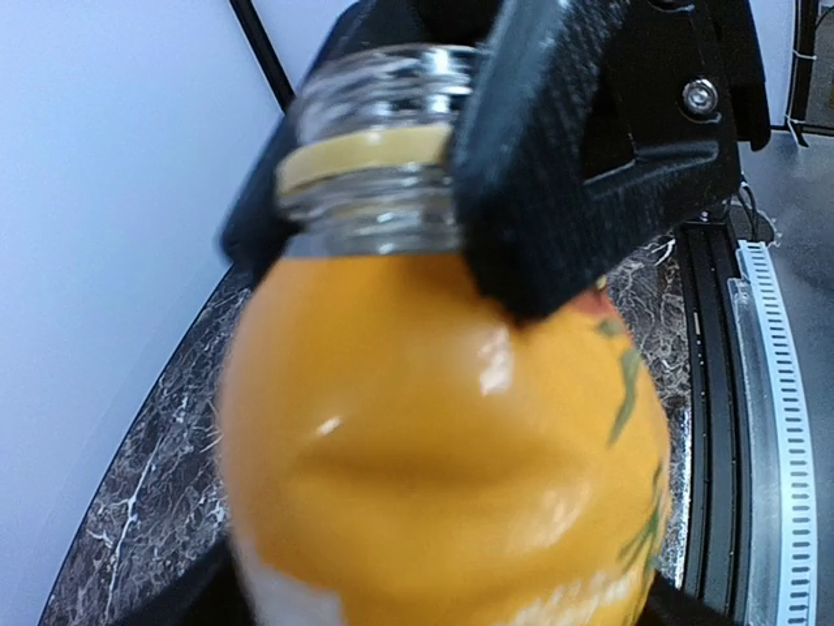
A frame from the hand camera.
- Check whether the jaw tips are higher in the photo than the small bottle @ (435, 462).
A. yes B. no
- B
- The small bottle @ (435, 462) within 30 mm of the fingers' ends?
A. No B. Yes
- A
